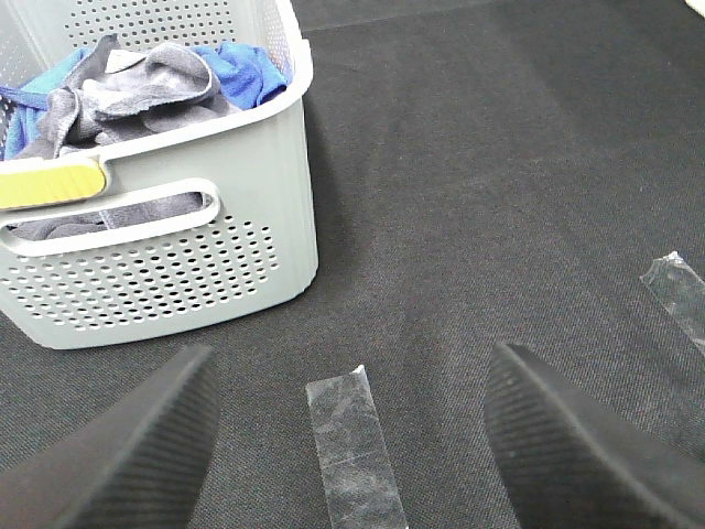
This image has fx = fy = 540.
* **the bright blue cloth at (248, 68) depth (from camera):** 19.9 inches.
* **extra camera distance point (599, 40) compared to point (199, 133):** 15.1 inches.
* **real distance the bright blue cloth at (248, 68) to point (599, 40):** 17.2 inches.
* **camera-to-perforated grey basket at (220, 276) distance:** 14.9 inches.
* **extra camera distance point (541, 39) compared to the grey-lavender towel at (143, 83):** 8.2 inches.
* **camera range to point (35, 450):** 14.5 inches.
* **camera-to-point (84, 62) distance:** 19.7 inches.
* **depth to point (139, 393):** 3.7 inches.
